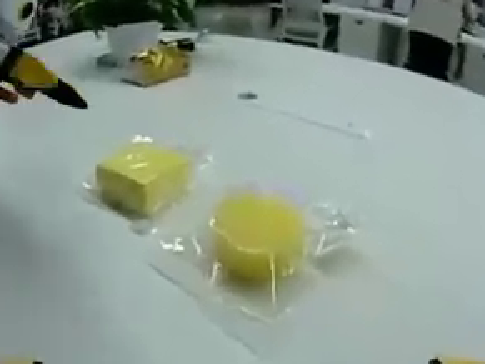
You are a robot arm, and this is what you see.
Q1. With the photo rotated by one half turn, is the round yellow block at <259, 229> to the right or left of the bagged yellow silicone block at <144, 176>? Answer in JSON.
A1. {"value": "left"}

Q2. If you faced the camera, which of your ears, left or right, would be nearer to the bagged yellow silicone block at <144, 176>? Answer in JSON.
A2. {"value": "right"}

